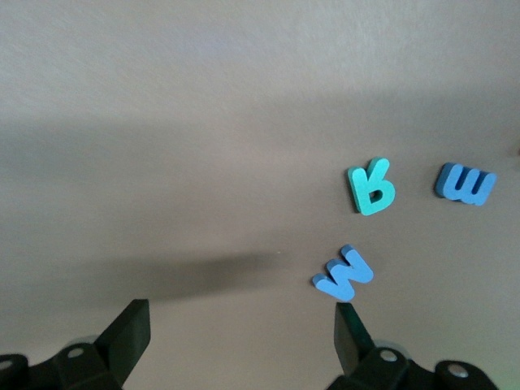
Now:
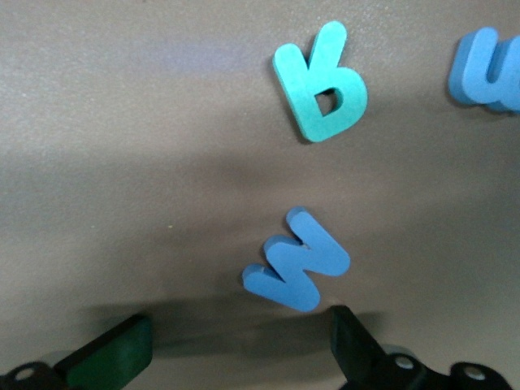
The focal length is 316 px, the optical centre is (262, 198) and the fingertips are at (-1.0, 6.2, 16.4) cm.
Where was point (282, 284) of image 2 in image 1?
[336, 286]
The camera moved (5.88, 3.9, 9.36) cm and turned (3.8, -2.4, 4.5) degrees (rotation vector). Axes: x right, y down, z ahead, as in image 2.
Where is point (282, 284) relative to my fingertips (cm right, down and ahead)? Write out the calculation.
In image 1: (336, 286)
Lens distortion: small
Without the rotation = (336, 286) rotated by (-3.8, 2.4, -4.5) degrees = (360, 303)
Shift in x = 360 - 282 = 78 px
Pixels from centre = 360 - 262 = 98 px
Depth = (focal length * move right - pixels from centre * move ahead) / shift = (316 * 5.88 - 98 * 9.36) / 78 = (1858.08 - 917.28) / 78 = 940.8 / 78 = 12.1 cm
Right of the camera = (x - centre x) * depth / focal length = (282 - 262) * 12.1 / 316 = 0.8 cm
Down from the camera = (y - centre y) * depth / focal length = (284 - 198) * 12.1 / 316 = 3.3 cm
From the fingertips = (right, down, depth) - fingertips = (0.8, 3.3, 12.1) - (-1.0, 6.2, 16.4) = (1.8, -2.9, -4.3) cm
Between the fingers? no
